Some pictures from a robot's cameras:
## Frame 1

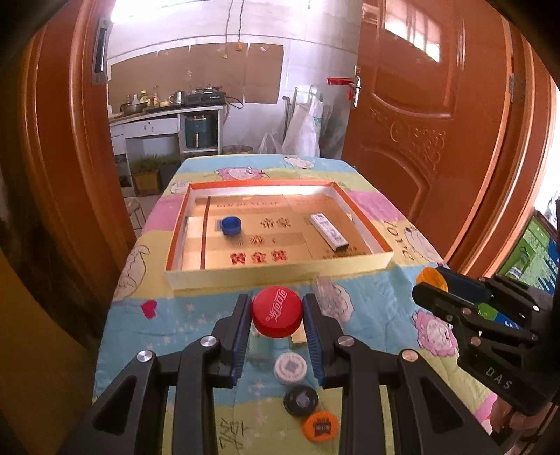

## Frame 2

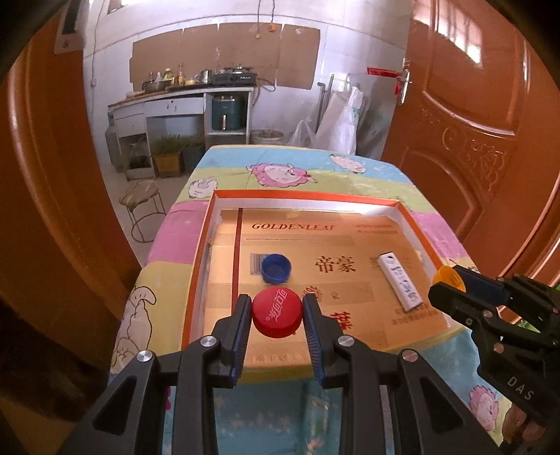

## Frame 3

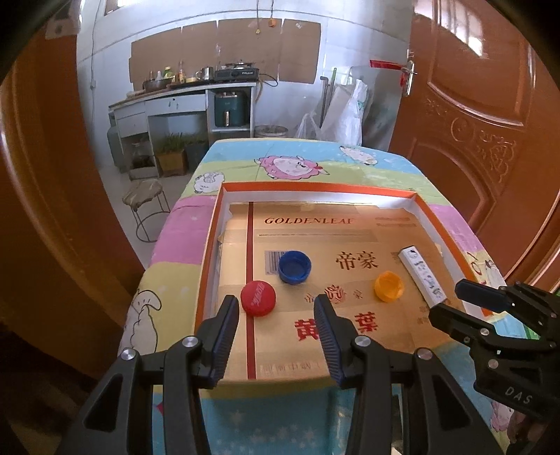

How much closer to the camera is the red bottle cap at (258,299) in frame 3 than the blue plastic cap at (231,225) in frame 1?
141 mm
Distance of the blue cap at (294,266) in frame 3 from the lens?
approximately 198 mm
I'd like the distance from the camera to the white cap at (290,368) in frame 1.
approximately 170 mm
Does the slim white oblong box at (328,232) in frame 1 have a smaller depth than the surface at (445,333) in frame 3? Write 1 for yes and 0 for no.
0
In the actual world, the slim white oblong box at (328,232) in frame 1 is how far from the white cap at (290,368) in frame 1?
approximately 209 mm
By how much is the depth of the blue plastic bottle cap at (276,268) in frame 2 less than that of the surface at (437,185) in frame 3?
416 mm
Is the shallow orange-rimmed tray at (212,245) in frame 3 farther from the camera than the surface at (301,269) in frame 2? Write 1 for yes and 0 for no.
0
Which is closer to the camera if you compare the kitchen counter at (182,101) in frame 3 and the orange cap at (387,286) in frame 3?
the orange cap
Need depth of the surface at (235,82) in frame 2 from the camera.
approximately 1130 mm
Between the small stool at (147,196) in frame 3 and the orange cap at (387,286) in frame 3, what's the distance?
approximately 1146 mm
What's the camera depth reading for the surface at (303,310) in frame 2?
approximately 115 mm
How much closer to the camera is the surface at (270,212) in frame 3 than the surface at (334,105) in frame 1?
1226 mm
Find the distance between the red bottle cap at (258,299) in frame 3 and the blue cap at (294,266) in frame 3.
approximately 48 mm
